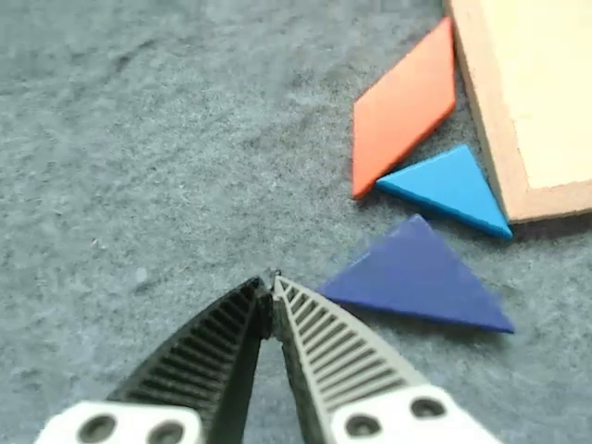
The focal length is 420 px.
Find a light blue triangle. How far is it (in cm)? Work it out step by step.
Pixel: (448, 190)
Endpoints: (441, 214), (468, 147)
Size in pixels = sqrt((468 - 441)^2 + (214 - 147)^2) = 72 px
Real size: about 2.5 cm
Depth = focal length * real size / size in pixels = 420 * 2.5 / 72 = 14.6 cm
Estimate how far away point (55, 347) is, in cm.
16.3
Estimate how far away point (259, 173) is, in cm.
16.3
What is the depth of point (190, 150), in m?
0.169
